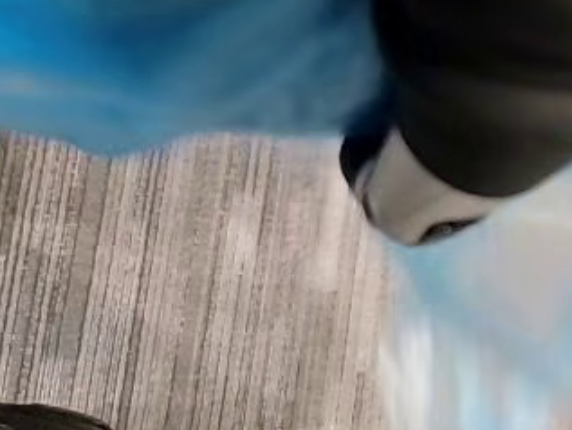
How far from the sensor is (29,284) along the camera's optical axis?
58.5cm

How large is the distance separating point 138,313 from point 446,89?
598mm

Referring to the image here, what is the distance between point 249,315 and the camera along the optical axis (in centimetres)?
66.4

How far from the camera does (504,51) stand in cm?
5.6

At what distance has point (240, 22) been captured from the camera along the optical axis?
9.5cm

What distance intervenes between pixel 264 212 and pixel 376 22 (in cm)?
58.6

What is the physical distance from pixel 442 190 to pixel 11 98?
3.79 inches

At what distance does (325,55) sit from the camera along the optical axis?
96mm

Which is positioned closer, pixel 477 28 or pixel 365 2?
pixel 477 28

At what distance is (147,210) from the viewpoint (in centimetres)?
61.2

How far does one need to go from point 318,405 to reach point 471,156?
68.3cm

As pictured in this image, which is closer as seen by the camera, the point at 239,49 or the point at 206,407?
the point at 239,49

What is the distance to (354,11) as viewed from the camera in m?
0.09

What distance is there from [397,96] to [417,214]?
0.082 ft

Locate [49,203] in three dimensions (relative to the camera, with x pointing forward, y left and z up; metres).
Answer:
(0.583, 0.237, 0.014)

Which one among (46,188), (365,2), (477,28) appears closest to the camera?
(477,28)

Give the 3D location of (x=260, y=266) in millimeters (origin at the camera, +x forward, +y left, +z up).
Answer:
(662, 28, -59)

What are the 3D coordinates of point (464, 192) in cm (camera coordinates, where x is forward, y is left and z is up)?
(8.0, -2.7, 0.4)

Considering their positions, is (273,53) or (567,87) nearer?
(567,87)

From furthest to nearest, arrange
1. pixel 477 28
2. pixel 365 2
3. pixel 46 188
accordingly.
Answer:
pixel 46 188 → pixel 365 2 → pixel 477 28

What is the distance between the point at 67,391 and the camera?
60.7 centimetres

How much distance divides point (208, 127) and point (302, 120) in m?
0.02

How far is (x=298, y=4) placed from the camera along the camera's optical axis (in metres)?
0.09
